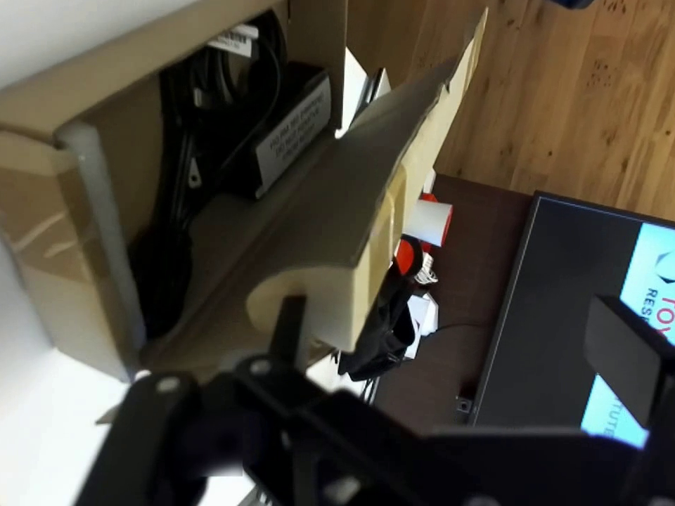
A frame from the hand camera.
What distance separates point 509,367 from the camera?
139 cm

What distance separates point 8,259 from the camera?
21 cm

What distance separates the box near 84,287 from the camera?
19 cm

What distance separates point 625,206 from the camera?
170 cm

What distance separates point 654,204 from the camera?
167 cm

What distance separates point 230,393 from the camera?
11 cm

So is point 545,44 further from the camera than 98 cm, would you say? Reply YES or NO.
YES

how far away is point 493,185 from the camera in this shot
180 cm

